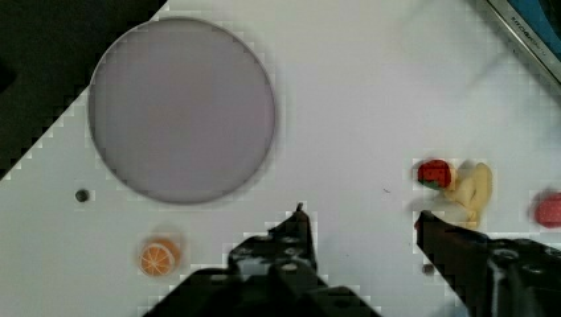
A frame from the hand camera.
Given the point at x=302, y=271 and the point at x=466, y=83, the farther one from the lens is the point at x=466, y=83.
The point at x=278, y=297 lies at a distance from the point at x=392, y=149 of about 47.8cm.
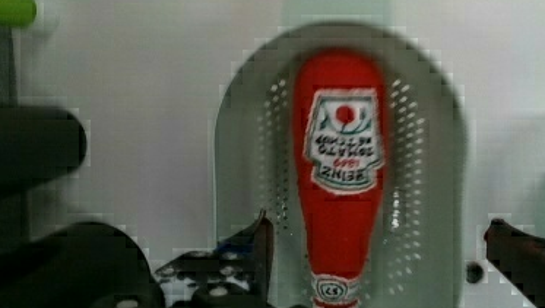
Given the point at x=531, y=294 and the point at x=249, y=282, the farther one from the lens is the point at x=531, y=294.
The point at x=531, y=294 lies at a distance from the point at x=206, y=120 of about 28.2cm.
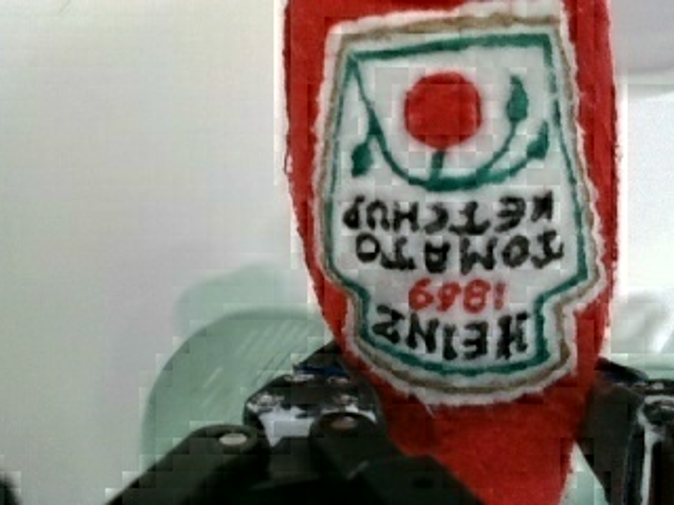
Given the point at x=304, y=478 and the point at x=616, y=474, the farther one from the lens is the point at x=616, y=474.
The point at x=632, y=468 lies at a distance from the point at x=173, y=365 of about 34.4cm.
